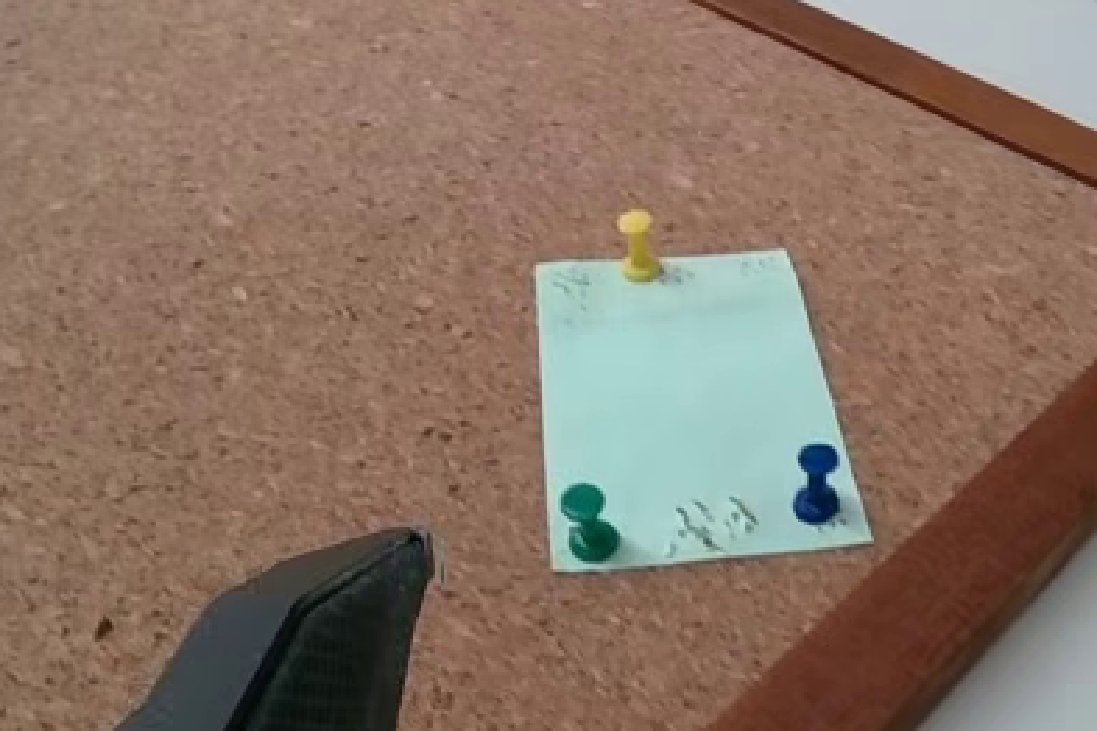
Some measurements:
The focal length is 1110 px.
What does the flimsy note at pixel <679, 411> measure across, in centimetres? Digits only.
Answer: 5.0
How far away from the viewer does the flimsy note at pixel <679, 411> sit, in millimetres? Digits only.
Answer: 192
